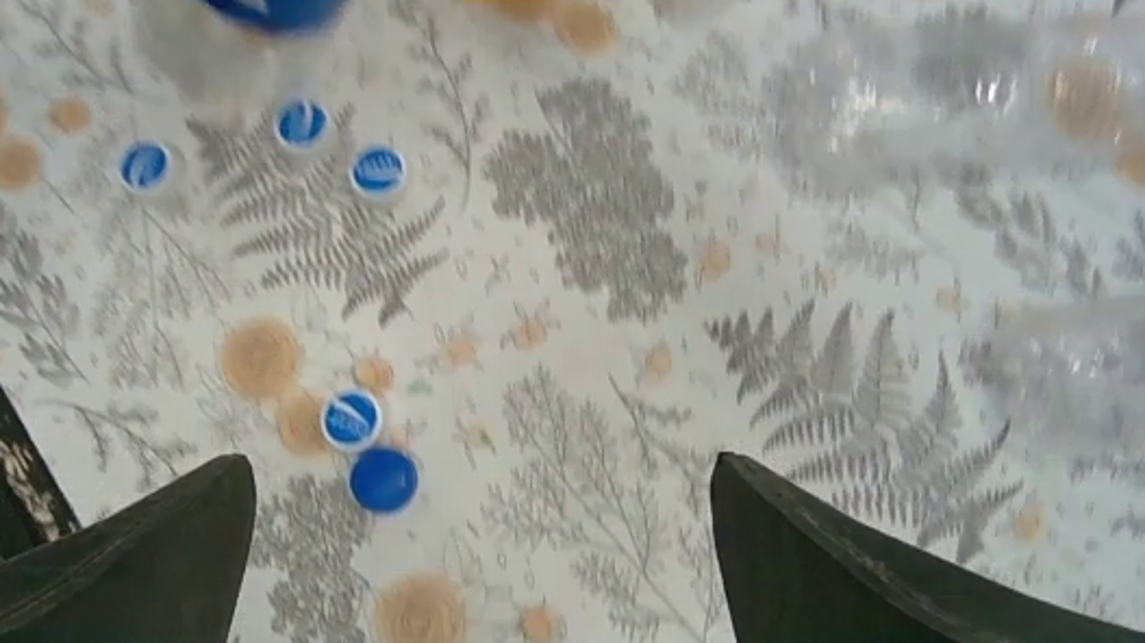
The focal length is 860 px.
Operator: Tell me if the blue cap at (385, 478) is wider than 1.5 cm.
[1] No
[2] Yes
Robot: 2
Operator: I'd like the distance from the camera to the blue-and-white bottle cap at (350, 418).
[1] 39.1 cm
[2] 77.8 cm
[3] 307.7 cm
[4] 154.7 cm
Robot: 1
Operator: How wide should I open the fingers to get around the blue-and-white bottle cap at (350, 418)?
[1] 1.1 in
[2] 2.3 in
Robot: 1
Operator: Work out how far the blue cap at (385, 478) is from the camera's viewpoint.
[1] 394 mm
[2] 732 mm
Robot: 1
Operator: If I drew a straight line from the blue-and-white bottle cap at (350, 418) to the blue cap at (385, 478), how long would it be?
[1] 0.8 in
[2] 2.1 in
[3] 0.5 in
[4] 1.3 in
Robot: 4
